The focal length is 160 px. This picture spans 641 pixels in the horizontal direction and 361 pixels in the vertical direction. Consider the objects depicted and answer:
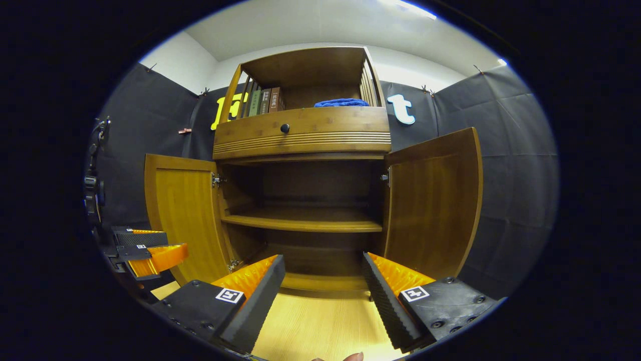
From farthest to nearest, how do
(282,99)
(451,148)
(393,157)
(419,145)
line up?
(282,99)
(393,157)
(419,145)
(451,148)

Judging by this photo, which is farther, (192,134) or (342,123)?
(192,134)

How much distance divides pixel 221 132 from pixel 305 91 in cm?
60.9

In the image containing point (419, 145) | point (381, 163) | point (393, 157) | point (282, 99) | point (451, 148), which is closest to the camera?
point (451, 148)

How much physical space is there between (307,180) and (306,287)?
0.575 meters

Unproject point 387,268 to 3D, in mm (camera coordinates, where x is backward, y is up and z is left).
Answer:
(-106, -77, -54)

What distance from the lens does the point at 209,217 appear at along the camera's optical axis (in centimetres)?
41.6

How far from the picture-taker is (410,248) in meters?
0.279

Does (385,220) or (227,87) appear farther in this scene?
(227,87)

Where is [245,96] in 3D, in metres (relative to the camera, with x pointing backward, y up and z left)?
(-0.631, 0.506, 0.387)

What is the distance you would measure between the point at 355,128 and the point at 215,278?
0.709m

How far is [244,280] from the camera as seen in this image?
0.089 m

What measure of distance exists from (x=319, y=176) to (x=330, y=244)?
442mm

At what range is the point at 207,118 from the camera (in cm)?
86.6

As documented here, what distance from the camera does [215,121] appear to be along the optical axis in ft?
2.858

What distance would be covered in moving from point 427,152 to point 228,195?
24.24 inches

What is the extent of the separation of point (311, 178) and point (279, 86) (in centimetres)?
64.9

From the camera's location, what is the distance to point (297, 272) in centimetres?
60.8

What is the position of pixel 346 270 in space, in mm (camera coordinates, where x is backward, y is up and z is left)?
(-625, -441, -114)

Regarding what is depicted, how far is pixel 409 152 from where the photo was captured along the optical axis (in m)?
0.285

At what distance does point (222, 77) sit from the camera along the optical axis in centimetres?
87.7

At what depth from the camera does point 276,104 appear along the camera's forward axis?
2.154 ft

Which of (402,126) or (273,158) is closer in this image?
(273,158)
